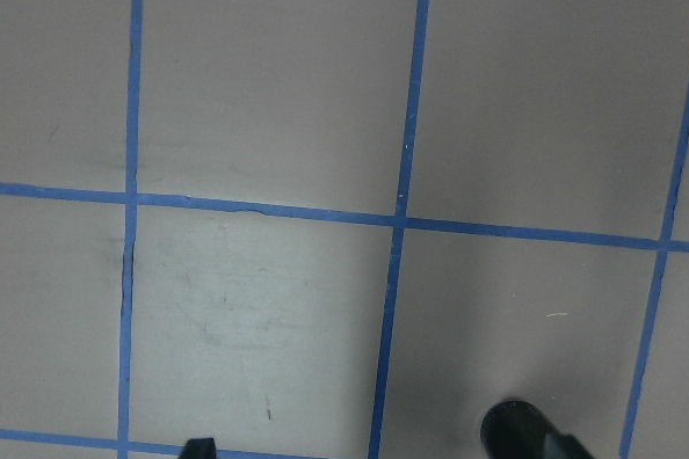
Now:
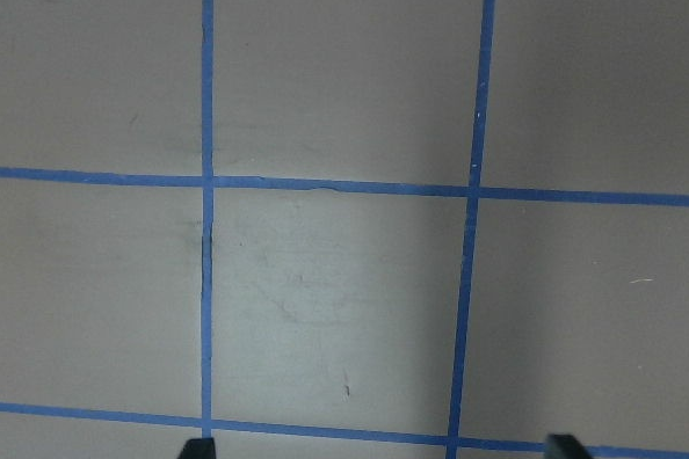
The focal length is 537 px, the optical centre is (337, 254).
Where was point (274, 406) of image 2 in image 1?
[193, 429]
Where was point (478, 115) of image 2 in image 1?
[406, 146]
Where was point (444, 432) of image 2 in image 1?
[364, 458]
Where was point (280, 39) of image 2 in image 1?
[210, 59]
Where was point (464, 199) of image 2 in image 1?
[390, 229]
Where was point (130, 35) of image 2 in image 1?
[53, 43]
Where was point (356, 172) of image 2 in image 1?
[284, 196]
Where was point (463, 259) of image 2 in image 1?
[387, 287]
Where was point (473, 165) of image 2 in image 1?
[400, 195]
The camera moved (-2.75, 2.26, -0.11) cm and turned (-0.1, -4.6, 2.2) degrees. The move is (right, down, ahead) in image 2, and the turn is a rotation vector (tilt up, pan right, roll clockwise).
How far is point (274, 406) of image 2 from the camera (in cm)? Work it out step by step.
In image 1: (193, 429)
Lens distortion: small
With the camera's turn undone = (193, 429) rotated by (0.1, 4.6, -2.2) degrees = (245, 429)
Shift in x = 245 - 274 = -29 px
Pixels from centre = 245 - 337 = -92 px
Depth = (focal length * move right - pixels from centre * move ahead) / shift = (537 * (-2.75) - (-92) * (-0.11)) / (-29) = (-1476.75 - 10.12) / (-29) = -1486.87 / (-29) = 51.3 cm
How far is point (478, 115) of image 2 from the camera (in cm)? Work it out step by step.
In image 1: (406, 146)
Lens distortion: small
With the camera's turn undone = (406, 146) rotated by (0.1, 4.6, -2.2) degrees = (446, 140)
Shift in x = 446 - 478 = -32 px
Pixels from centre = 446 - 337 = 109 px
Depth = (focal length * move right - pixels from centre * move ahead) / shift = (537 * (-2.75) - 109 * (-0.11)) / (-32) = (-1476.75 - (-11.99)) / (-32) = -1464.76 / (-32) = 45.8 cm
